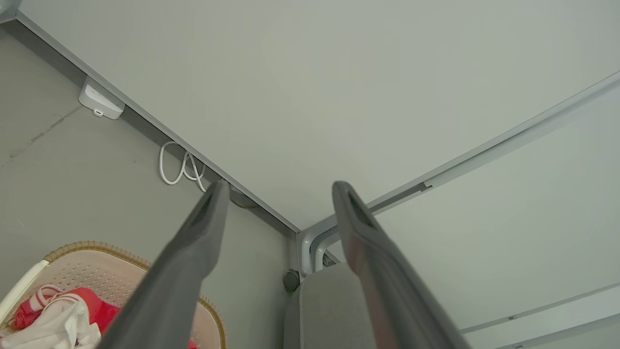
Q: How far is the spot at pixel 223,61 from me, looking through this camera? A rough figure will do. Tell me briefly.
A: Approximately 586 mm.
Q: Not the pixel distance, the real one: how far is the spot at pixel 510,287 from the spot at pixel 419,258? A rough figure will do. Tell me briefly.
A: Around 535 mm, point to point.
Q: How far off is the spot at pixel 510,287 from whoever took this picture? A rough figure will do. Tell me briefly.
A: Maybe 1285 mm.
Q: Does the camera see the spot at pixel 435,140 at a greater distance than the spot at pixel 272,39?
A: yes
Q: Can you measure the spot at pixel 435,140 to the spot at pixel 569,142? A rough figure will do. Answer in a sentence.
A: I'd say 372 mm.
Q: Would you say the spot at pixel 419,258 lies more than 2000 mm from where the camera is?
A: no
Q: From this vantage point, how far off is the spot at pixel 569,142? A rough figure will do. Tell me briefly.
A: 772 mm from the camera.
